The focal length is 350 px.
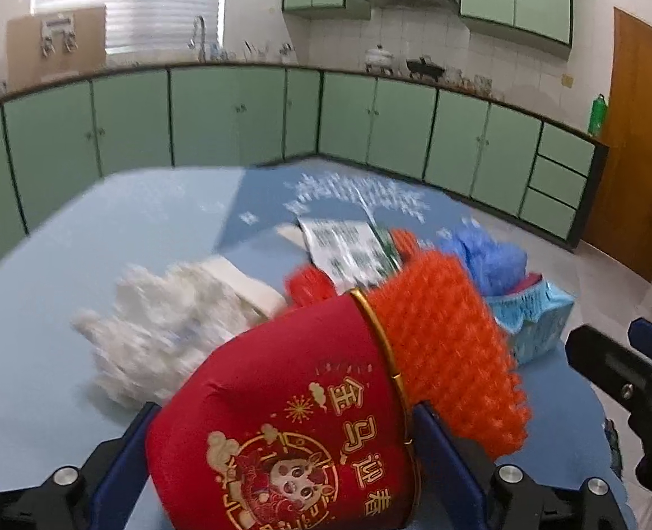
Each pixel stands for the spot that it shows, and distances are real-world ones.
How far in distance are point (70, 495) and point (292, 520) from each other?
6.2 centimetres

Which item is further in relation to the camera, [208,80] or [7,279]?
[208,80]

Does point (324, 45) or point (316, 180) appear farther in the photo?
point (324, 45)

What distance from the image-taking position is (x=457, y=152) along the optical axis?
82.88 inches

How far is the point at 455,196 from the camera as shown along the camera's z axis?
2228 mm

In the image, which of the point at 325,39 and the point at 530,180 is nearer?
the point at 530,180

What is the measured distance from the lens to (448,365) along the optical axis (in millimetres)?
136

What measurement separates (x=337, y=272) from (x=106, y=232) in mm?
277

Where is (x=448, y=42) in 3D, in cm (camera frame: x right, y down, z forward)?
(100.9, -179.2, 219.5)

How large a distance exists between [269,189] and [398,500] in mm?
428

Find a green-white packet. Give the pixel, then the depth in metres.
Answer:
(344, 248), 0.245 metres

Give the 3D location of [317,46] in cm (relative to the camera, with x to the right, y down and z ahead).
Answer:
(-2.1, -211.2, 282.0)

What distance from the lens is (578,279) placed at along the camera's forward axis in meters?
1.544

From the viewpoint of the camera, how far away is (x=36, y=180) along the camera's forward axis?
1.077 meters

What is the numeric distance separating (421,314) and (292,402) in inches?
3.37

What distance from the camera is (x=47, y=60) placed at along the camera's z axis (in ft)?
3.297

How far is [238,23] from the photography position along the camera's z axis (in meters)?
2.145

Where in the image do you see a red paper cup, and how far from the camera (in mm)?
(288, 422), 89 mm

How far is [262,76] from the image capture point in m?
1.958
